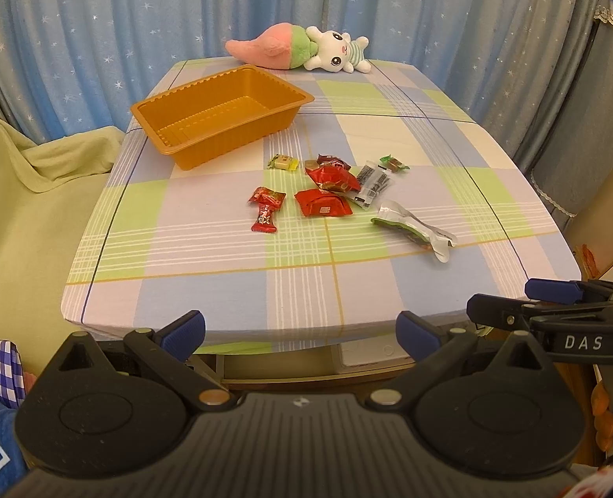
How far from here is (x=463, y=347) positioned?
8.0cm

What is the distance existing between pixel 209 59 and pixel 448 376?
986 mm

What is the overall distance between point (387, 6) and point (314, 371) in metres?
1.204

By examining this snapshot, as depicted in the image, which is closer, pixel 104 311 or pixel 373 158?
pixel 104 311

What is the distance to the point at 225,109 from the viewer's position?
0.530m

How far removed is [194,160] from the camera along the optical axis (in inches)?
16.03

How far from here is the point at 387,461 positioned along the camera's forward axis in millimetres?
42

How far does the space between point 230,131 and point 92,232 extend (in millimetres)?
256

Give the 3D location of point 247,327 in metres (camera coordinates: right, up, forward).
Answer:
(-0.060, -0.080, 0.286)

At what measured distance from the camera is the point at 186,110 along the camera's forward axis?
49.7 centimetres

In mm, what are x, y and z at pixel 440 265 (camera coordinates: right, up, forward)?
(172, -21, 347)

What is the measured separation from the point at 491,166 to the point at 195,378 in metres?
0.624

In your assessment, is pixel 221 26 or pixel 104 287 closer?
pixel 104 287

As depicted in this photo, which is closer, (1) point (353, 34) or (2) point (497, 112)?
(1) point (353, 34)

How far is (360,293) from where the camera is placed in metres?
0.319

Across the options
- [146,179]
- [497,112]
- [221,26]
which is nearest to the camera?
[146,179]

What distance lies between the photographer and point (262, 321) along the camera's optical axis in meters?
0.291

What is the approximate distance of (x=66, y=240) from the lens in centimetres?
71.0

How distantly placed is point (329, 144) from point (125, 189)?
1.137ft

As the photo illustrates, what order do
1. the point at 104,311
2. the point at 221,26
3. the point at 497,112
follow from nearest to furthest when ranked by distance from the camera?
the point at 104,311 < the point at 221,26 < the point at 497,112

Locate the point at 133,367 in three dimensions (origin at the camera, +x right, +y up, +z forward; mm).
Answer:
(-58, -40, 80)

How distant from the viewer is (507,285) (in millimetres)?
331

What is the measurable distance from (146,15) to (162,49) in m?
0.152
